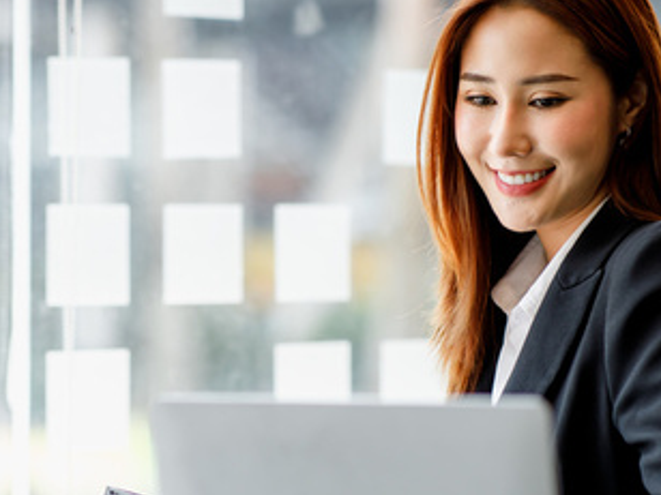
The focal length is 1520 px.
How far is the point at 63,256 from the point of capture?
3.39 metres

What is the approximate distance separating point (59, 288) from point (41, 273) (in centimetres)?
5

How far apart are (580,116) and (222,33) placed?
1.91 m

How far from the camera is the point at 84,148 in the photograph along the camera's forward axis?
3425 millimetres

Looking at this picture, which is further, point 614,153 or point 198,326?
point 198,326

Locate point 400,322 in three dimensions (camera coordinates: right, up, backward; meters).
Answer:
(0.17, -0.19, -3.78)

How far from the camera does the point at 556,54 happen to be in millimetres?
1789

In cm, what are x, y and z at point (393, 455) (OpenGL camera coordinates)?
(4, -14, -105)

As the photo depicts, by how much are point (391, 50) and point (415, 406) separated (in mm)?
2814

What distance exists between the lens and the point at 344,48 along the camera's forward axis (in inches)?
148

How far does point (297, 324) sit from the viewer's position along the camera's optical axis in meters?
3.66

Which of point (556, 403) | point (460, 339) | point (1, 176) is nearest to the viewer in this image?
point (556, 403)

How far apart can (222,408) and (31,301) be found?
236 centimetres

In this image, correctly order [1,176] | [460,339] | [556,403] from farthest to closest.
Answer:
1. [1,176]
2. [460,339]
3. [556,403]

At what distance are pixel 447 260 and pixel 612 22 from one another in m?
0.43

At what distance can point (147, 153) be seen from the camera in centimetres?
349

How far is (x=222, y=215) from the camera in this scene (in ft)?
11.7

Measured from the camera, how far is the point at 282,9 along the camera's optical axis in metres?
3.67

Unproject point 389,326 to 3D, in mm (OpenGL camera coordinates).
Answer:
(146, -197, -3763)

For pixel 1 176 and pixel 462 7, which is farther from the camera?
pixel 1 176

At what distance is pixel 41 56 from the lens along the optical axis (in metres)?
3.39

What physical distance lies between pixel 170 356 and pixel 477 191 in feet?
5.42

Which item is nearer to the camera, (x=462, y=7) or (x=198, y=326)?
(x=462, y=7)
